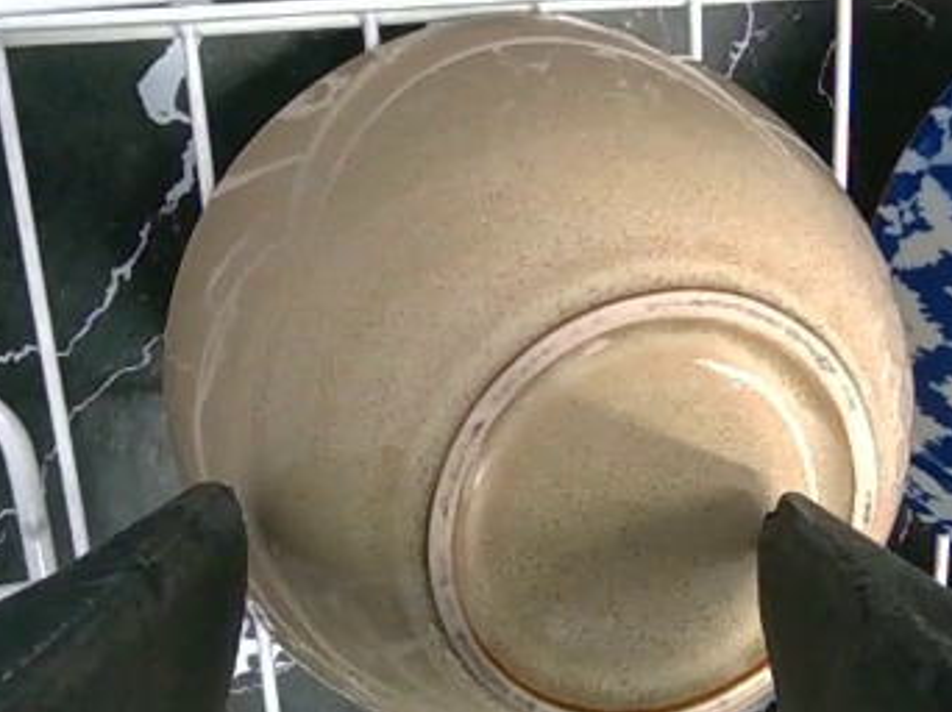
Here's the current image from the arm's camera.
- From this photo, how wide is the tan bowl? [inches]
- 3.3 inches
